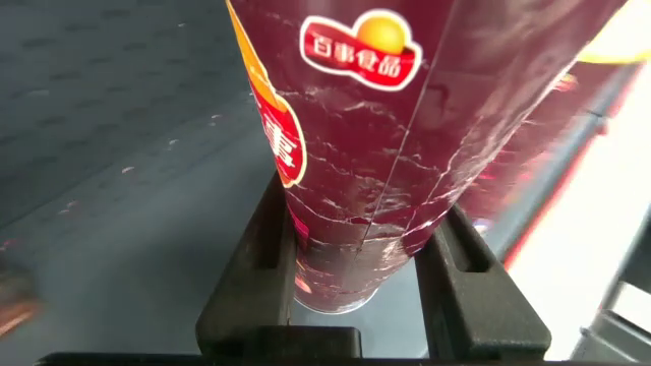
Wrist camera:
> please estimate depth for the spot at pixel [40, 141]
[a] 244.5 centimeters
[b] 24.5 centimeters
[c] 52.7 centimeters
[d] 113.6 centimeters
b
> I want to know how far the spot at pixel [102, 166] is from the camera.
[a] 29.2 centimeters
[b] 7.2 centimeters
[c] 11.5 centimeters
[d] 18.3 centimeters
a
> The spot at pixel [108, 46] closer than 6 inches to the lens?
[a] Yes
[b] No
b
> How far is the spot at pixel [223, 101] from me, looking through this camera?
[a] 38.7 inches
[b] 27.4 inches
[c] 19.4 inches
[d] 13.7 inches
d
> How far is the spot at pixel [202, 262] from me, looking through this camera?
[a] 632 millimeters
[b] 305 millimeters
b
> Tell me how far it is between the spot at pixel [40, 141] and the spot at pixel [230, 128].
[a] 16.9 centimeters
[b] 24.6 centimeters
a
